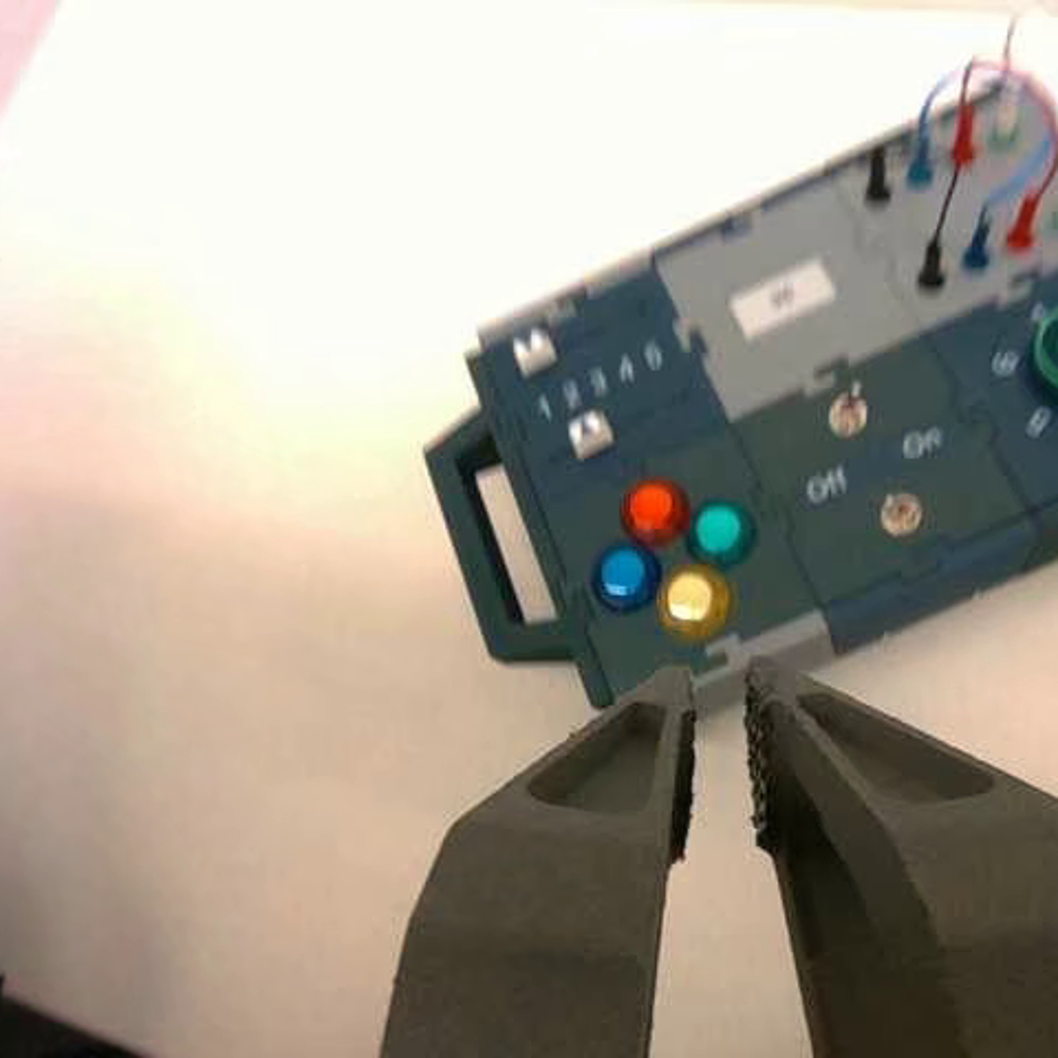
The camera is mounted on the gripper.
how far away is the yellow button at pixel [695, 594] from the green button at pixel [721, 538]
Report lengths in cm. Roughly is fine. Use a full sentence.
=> The green button at pixel [721, 538] and the yellow button at pixel [695, 594] sit about 3 cm from each other.
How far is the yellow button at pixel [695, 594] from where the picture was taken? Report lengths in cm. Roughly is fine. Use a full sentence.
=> Seen from the camera, the yellow button at pixel [695, 594] lies at a depth of 41 cm.
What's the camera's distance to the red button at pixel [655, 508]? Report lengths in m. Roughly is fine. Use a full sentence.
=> In camera coordinates, the red button at pixel [655, 508] has a depth of 0.43 m.
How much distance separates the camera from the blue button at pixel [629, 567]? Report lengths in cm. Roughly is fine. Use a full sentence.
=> The blue button at pixel [629, 567] lies at roughly 42 cm from the camera.
